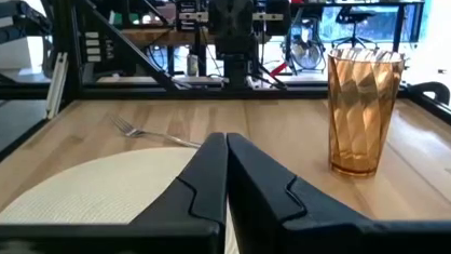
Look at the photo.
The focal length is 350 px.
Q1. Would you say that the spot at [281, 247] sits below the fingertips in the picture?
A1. Yes.

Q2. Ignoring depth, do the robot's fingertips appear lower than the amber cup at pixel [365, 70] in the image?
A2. Yes.

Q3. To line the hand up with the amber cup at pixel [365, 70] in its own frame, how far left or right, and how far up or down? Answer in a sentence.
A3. It's 18.5cm right and 6.6cm down.

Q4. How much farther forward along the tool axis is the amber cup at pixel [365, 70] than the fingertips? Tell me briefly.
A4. Approximately 30.0cm.

